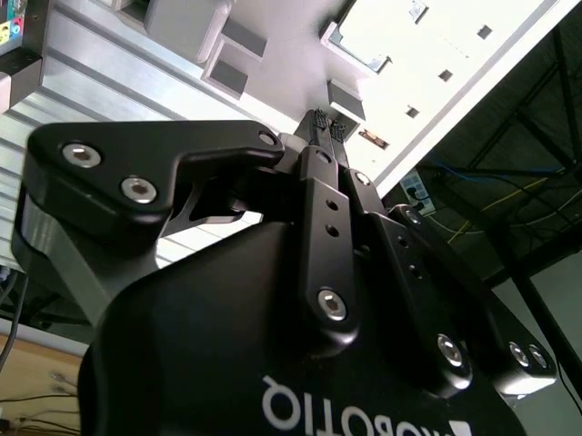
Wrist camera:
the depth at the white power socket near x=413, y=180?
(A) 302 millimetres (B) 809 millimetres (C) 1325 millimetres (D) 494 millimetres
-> (C) 1325 millimetres
